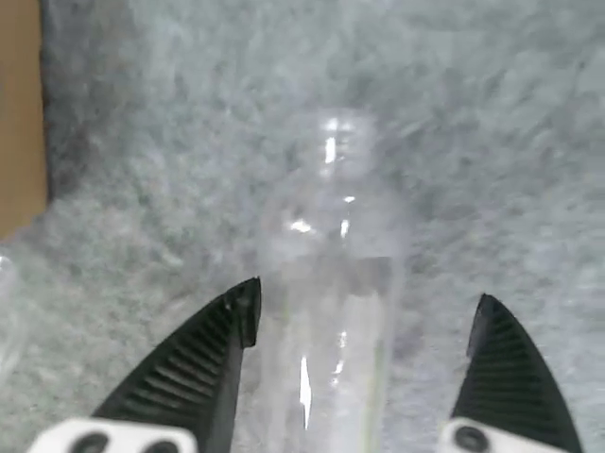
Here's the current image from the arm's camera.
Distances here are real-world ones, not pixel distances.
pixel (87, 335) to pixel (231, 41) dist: 121 mm
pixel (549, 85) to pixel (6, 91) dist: 153 mm
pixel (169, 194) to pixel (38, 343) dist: 84 mm
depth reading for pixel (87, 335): 164 mm
